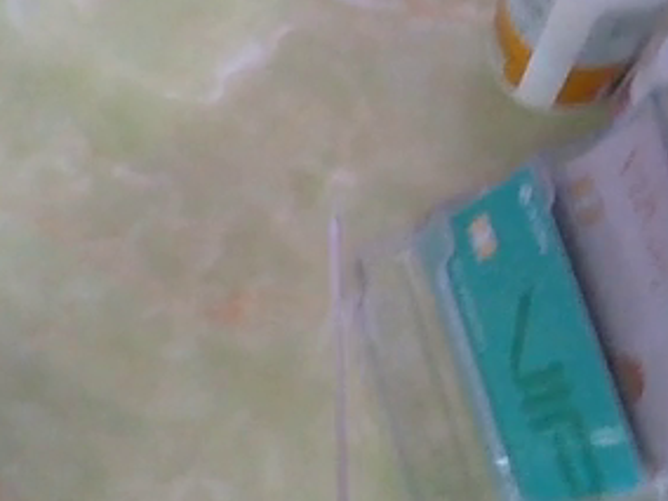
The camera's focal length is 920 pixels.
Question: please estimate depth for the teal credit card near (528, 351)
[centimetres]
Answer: 24.8 cm.

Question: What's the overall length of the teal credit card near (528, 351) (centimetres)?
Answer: I make the teal credit card near (528, 351) about 8.5 cm.

